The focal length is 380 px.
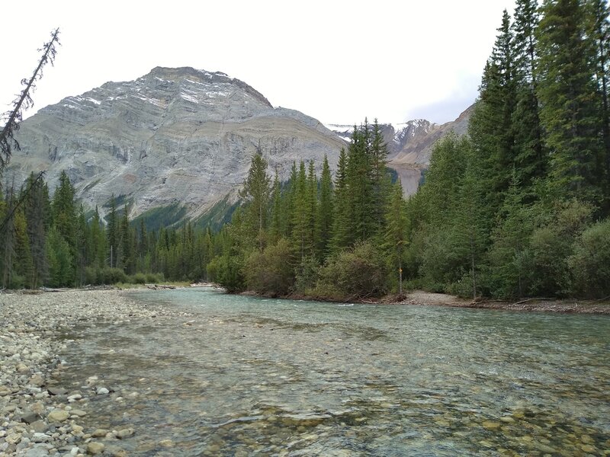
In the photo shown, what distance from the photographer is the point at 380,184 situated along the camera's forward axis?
51375 millimetres

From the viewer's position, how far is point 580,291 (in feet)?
93.3

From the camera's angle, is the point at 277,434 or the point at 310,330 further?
the point at 310,330

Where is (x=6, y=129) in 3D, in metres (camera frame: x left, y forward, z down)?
(17.13, 22.02, -5.67)

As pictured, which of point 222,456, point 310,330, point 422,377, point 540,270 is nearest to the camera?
point 222,456

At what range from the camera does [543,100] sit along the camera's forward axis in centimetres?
3453

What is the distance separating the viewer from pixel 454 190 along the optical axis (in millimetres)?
55000

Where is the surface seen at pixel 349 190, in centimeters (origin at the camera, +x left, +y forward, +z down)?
(-617, 5306, -533)

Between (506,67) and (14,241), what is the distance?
223 feet

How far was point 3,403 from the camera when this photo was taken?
7344mm

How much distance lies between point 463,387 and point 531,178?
33.5 meters

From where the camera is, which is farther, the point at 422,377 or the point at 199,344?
the point at 199,344

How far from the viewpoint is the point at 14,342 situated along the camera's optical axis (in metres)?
13.4

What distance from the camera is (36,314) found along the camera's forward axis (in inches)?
934

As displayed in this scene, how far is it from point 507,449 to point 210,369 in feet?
24.8

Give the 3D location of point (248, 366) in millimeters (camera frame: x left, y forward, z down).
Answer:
(1626, 10984, 3962)

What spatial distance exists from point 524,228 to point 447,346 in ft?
75.4

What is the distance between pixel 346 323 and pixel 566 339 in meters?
10.4

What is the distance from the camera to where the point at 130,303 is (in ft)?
123

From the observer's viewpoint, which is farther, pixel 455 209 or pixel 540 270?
pixel 455 209

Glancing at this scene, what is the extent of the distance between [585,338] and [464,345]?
546cm

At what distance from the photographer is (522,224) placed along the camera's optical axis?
3284 cm

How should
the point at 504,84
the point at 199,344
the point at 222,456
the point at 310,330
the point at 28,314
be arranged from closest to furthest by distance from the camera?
the point at 222,456
the point at 199,344
the point at 310,330
the point at 28,314
the point at 504,84
